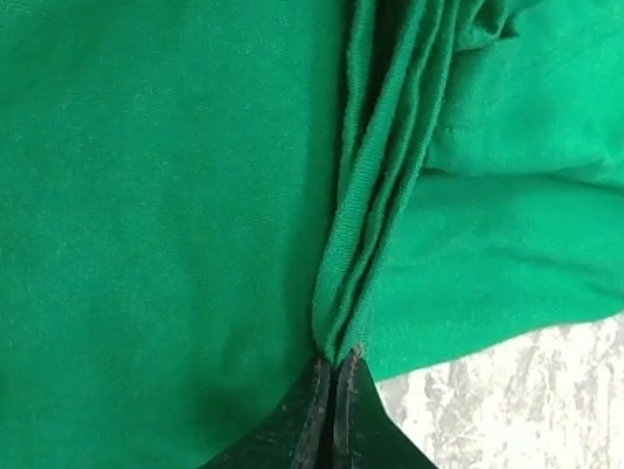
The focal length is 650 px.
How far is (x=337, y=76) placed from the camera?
152 millimetres

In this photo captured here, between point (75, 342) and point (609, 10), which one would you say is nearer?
point (75, 342)

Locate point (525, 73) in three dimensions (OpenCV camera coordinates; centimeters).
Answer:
(5.8, -4.4, 17.6)

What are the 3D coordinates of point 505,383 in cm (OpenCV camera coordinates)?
(7.5, 5.7, 24.2)

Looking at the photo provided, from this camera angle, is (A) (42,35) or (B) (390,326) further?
(B) (390,326)

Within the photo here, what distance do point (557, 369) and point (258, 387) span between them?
0.487 feet

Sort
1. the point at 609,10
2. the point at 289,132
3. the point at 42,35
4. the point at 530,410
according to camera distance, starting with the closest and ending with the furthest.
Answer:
the point at 42,35 → the point at 289,132 → the point at 609,10 → the point at 530,410

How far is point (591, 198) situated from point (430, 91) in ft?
0.349

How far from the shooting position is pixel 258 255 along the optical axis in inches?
6.15

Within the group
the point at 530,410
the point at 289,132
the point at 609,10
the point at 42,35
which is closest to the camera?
the point at 42,35

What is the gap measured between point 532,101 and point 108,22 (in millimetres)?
110

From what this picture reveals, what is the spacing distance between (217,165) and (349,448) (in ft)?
0.263

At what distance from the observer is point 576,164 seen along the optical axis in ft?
0.637

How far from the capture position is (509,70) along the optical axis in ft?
0.546

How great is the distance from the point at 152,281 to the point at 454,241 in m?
0.095

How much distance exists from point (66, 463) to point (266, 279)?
2.51 inches

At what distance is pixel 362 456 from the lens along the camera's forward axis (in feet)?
0.283

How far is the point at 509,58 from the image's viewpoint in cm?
16.5

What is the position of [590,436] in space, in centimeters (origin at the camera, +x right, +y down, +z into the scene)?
(12.4, 9.0, 27.5)

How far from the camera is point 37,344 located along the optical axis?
0.143m

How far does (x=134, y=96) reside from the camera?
0.141m

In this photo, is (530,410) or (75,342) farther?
(530,410)

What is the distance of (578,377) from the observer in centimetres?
26.3
